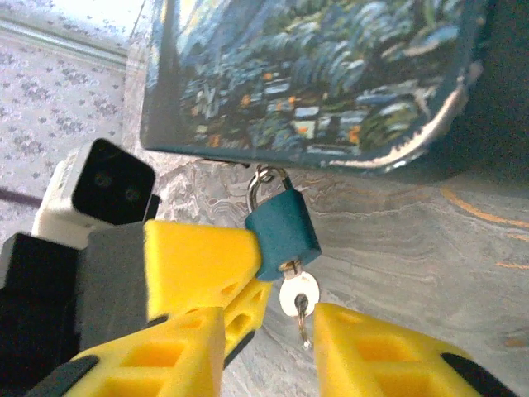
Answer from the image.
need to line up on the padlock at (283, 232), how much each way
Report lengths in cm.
0.5 cm right and 1.6 cm up
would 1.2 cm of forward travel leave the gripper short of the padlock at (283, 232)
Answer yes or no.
yes
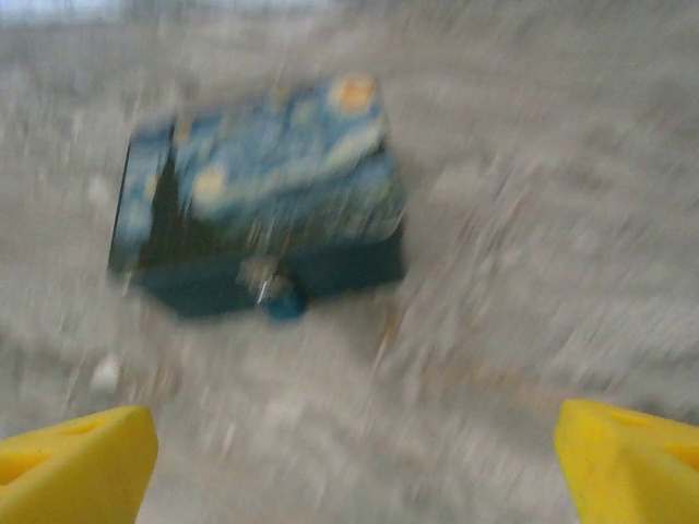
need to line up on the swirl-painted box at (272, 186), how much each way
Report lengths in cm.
4.7 cm left and 0.5 cm up
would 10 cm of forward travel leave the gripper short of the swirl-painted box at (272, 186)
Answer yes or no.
yes
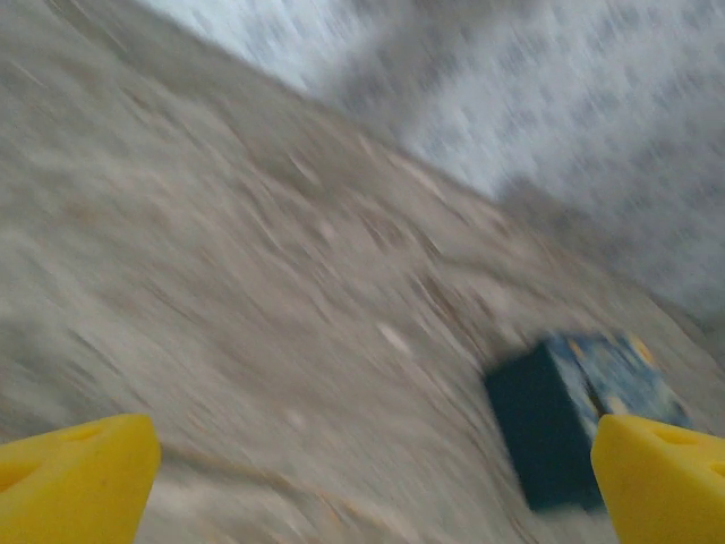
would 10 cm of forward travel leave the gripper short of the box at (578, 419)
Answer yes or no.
yes
